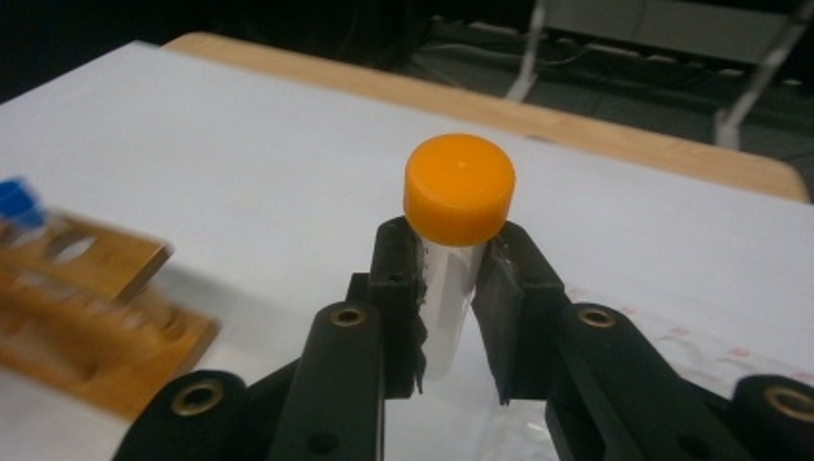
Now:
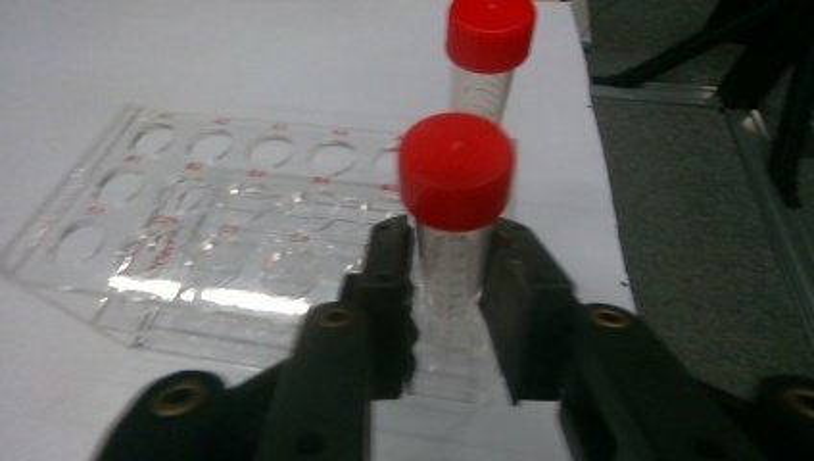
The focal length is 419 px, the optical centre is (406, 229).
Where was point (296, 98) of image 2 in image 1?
[579, 250]
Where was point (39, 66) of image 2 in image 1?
[358, 167]
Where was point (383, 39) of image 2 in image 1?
[647, 208]
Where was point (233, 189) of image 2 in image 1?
hidden
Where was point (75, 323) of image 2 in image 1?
[423, 421]
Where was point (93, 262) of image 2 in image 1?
hidden
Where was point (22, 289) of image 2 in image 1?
hidden
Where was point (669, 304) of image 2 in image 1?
out of view
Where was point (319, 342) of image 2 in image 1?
on the gripper
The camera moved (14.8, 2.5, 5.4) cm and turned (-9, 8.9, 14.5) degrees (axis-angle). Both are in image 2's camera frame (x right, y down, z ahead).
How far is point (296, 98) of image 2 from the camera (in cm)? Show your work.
In image 1: (579, 250)
Lens distortion: small
Without the rotation = (579, 250) rotated by (9, -8.9, -14.5) degrees = (501, 151)
Shift in x = 501 − 296 = 205 px
Pixels from centre = 501 − 406 = 95 px
Depth = (focal length × move right − pixels from centre × move ahead) / shift = (419 × 14.8 − 95 × 5.4) / 205 = (6201.2 − 513) / 205 = 5688.2 / 205 = 27.7 cm
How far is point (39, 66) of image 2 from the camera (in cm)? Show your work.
In image 1: (358, 167)
Lens distortion: small
Without the rotation = (358, 167) rotated by (9, -8.9, -14.5) degrees = (264, 119)
Shift in x = 264 − 39 = 225 px
Pixels from centre = 264 − 406 = -142 px
Depth = (focal length × move right − pixels from centre × move ahead) / shift = (419 × 14.8 − (-142) × 5.4) / 225 = (6201.2 − (-766.8)) / 225 = 6968 / 225 = 31.0 cm
